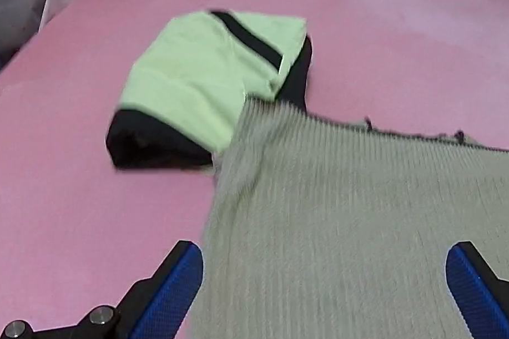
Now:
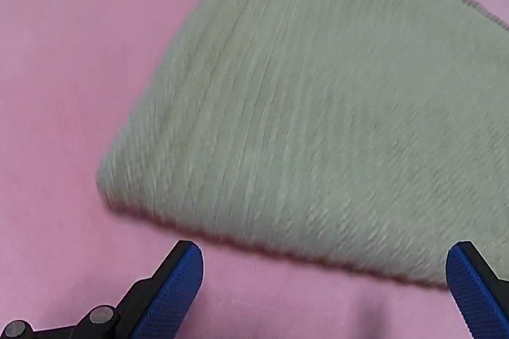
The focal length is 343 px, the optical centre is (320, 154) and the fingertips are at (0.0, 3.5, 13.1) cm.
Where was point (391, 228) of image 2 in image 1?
out of view
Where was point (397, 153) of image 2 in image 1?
[353, 321]
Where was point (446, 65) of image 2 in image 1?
[390, 221]
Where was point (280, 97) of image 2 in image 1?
[269, 305]
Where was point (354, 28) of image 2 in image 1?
[312, 222]
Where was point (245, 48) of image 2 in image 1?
[239, 276]
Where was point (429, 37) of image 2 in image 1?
[373, 200]
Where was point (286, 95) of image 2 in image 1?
[273, 302]
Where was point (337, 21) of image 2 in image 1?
[297, 222]
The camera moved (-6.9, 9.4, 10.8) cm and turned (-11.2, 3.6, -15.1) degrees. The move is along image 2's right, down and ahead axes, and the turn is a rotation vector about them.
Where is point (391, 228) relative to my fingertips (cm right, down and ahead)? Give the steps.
Match in image 1: out of view, so can't triangulate
Depth ~ 18.0 cm
Right of the camera ~ 3.8 cm
Down from the camera ~ 4.1 cm
Offset = (right, down, depth) - fingertips = (3.8, 4.1, 18.0) - (0.0, 3.5, 13.1) = (3.8, 0.6, 4.9) cm
Would the fingertips close on that exact spot? no
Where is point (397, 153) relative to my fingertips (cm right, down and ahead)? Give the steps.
Match in image 1: (353, 321)
Lens distortion: large, but it mostly cancels out here
Corrected for the turn = (353, 321) rotated by (11.2, -3.6, 15.1) degrees = (297, 245)
Disparity in x = 297 - 397 = -100 px
Pixels from centre = 297 - 320 = -23 px
Depth = (focal length * move right - pixels from centre * move ahead) / disparity = (343 * (-6.9) - (-23) * 10.8) / (-100) = (-2366.7 - (-248.4)) / (-100) = -2118.3 / (-100) = 21.2 cm
Right of the camera = (x - centre x) * depth / focal length = (397 - 320) * 21.2 / 343 = 4.8 cm
Down from the camera = (y - centre y) * depth / focal length = (153 - 154) * 21.2 / 343 = -0.1 cm
Offset = (right, down, depth) - fingertips = (4.8, -0.1, 21.2) - (0.0, 3.5, 13.1) = (4.8, -3.6, 8.1) cm
Would the fingertips close on that exact spot? no
